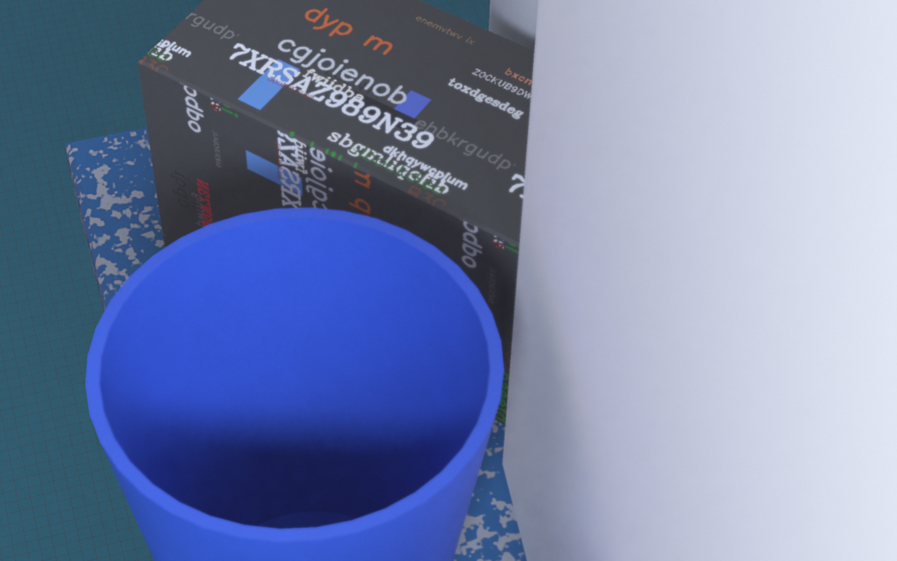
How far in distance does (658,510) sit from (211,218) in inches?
9.23

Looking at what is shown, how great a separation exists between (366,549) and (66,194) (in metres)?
1.22

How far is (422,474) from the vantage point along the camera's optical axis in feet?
1.56

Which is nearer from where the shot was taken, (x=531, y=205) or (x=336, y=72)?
(x=531, y=205)

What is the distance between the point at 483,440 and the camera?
39.9 centimetres

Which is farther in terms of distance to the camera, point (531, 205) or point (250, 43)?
point (250, 43)

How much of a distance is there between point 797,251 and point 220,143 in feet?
0.96

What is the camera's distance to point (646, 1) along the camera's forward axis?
308 mm

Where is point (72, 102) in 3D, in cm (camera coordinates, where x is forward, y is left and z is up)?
(163.4, 32.6, 15.4)

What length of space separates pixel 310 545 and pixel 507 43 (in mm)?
186

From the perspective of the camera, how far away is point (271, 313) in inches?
18.01

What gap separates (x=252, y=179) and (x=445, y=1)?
48.38 inches

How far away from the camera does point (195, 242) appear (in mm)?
433

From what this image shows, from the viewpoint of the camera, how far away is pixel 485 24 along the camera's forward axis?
1709 mm

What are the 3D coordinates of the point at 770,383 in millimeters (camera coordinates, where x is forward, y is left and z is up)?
(269, -46, -15)

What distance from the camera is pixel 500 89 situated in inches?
20.03

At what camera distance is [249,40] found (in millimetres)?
519

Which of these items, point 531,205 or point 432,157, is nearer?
point 531,205

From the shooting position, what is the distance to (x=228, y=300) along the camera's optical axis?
0.45m

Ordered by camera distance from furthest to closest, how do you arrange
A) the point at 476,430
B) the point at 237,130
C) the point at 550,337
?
the point at 237,130 > the point at 550,337 > the point at 476,430

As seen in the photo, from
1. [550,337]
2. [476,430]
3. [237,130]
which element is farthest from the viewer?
[237,130]

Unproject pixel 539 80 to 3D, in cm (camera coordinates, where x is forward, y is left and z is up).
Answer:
(40.4, -1.9, 4.3)

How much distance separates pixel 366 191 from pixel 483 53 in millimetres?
55
